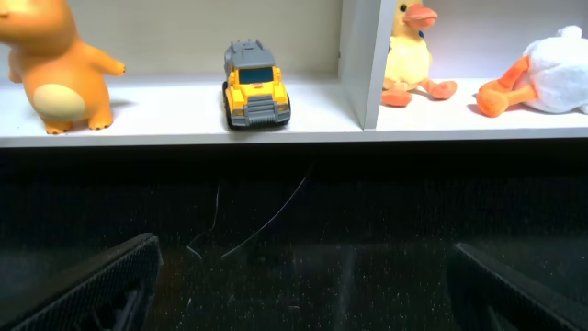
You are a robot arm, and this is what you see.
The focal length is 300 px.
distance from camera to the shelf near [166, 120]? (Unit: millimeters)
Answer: About 318 millimeters.
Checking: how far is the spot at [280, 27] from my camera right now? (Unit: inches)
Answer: About 16.3 inches.
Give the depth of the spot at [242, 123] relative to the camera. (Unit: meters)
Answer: About 0.271 meters.
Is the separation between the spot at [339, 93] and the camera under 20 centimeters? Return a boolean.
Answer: False
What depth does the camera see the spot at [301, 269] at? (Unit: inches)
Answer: About 10.6 inches.
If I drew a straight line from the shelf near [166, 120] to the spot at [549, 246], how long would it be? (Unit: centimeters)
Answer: About 40.6 centimeters.
